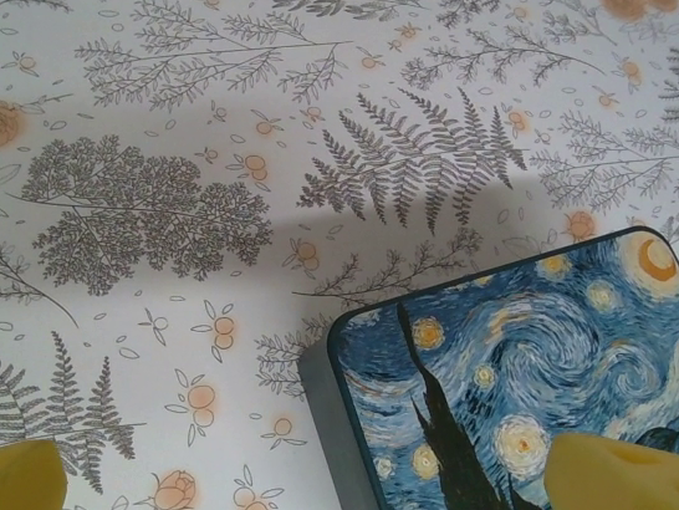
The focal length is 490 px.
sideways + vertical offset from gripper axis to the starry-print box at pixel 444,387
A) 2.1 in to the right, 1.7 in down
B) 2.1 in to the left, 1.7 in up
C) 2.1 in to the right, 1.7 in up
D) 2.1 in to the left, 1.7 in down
A
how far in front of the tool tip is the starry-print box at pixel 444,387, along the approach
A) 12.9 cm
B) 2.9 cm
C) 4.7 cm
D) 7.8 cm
D
